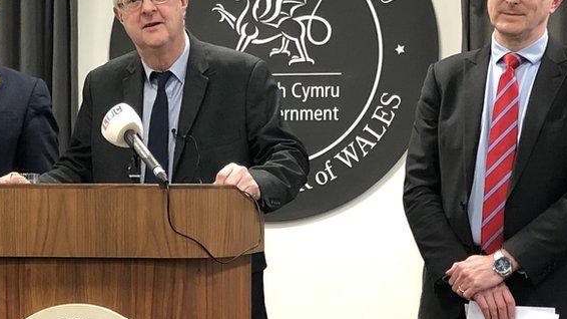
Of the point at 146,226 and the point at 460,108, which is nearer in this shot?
the point at 146,226

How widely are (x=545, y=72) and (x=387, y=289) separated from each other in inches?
60.7

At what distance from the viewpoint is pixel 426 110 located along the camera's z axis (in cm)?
272

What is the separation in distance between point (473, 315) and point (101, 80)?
109 cm

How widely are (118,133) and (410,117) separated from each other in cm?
224

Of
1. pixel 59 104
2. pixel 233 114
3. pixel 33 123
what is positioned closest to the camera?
pixel 233 114

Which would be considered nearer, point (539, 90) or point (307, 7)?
point (539, 90)

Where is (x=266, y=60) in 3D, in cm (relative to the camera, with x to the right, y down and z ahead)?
(-7, -39, 399)

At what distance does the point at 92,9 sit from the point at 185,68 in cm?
171

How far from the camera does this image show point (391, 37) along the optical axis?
3939mm

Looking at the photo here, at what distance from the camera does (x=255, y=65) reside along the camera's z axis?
250 cm

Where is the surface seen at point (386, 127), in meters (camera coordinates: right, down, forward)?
(0.40, -0.12, 3.93)

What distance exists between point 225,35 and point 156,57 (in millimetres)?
1575

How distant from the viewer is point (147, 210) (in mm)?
1790

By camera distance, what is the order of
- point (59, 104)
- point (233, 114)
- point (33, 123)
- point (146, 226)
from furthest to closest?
1. point (59, 104)
2. point (33, 123)
3. point (233, 114)
4. point (146, 226)

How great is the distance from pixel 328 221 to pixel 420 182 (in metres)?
1.33

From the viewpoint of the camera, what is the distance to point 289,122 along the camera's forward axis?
3.99 metres

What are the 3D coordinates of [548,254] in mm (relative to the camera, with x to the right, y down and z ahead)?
(625, 223, 2429)

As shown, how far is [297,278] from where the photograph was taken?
13.0 ft

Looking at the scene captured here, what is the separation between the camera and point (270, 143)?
7.93ft

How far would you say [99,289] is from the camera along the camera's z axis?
1812 mm

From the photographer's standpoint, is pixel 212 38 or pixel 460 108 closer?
pixel 460 108

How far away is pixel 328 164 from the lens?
3.95 metres
